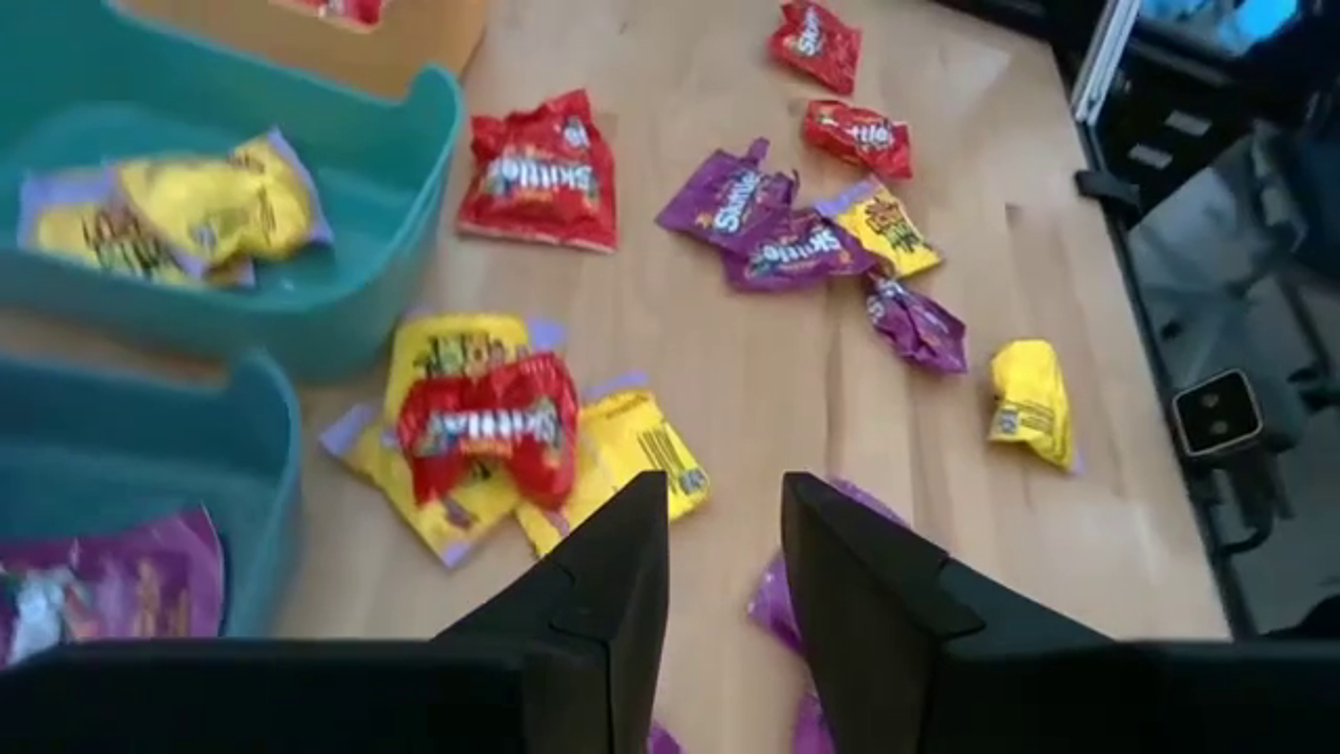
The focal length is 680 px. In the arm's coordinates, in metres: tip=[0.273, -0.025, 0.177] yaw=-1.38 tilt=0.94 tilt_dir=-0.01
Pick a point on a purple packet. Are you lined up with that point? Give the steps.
Purple packet: at (733, 200)
Spot straight below the gripper: (577, 684)
Error right in the image ≈ 0.067 m
Error up in the image ≈ 0.263 m
Image right, in the arm's axes = (cos(yaw), sin(yaw)) = (cos(-1.38), sin(-1.38)) = (0.190, -0.982)
Image up, in the arm's axes = (-sin(yaw), cos(yaw)) = (0.982, 0.190)
Move = error right × image right + error up × image up = 0.067 × (0.190, -0.982) + 0.263 × (0.982, 0.190) = (0.271, -0.016) m
New position = tip + move = (0.273, -0.025) + (0.271, -0.016) = (0.544, -0.041) m
Length of the move = √(0.271² + (-0.016)²) = 0.271 m
Lined up (within 0.02 m)? 0.271 ≥ 0.02, so no
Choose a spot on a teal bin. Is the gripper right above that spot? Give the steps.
Teal bin: at (122, 91)
Spot straight below the gripper: (577, 684)
Error right in the image ≈ -0.241 m
Error up in the image ≈ 0.245 m
Image right, in the arm's axes = (cos(yaw), sin(yaw)) = (cos(-1.38), sin(-1.38)) = (0.190, -0.982)
Image up, in the arm's axes = (-sin(yaw), cos(yaw)) = (0.982, 0.190)
Move = error right × image right + error up × image up = -0.241 × (0.190, -0.982) + 0.245 × (0.982, 0.190) = (0.195, 0.283) m
New position = tip + move = (0.273, -0.025) + (0.195, 0.283) = (0.468, 0.258) m
Length of the move = √(0.195² + 0.283²) = 0.344 m
Lined up (within 0.02 m)? 0.344 ≥ 0.02, so no
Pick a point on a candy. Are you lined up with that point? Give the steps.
Candy: at (541, 181)
Spot straight below the gripper: (577, 684)
Error right in the image ≈ -0.043 m
Error up in the image ≈ 0.238 m
Image right, in the arm's axes = (cos(yaw), sin(yaw)) = (cos(-1.38), sin(-1.38)) = (0.190, -0.982)
Image up, in the arm's axes = (-sin(yaw), cos(yaw)) = (0.982, 0.190)
Move = error right × image right + error up × image up = -0.043 × (0.190, -0.982) + 0.238 × (0.982, 0.190) = (0.226, 0.087) m
New position = tip + move = (0.273, -0.025) + (0.226, 0.087) = (0.499, 0.062) m
Length of the move = √(0.226² + 0.087²) = 0.242 m
Lined up (within 0.02 m)? 0.242 ≥ 0.02, so no
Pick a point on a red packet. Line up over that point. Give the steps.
Red packet: at (867, 139)
Spot straight below the gripper: (577, 684)
Error right in the image ≈ 0.166 m
Error up in the image ≈ 0.347 m
Image right, in the arm's axes = (cos(yaw), sin(yaw)) = (cos(-1.38), sin(-1.38)) = (0.190, -0.982)
Image up, in the arm's axes = (-sin(yaw), cos(yaw)) = (0.982, 0.190)
Move = error right × image right + error up × image up = 0.166 × (0.190, -0.982) + 0.347 × (0.982, 0.190) = (0.372, -0.097) m
New position = tip + move = (0.273, -0.025) + (0.372, -0.097) = (0.645, -0.122) m
Length of the move = √(0.372² + (-0.097)²) = 0.384 m
Lined up already (within 0.02 m)? 0.384 ≥ 0.02, so no
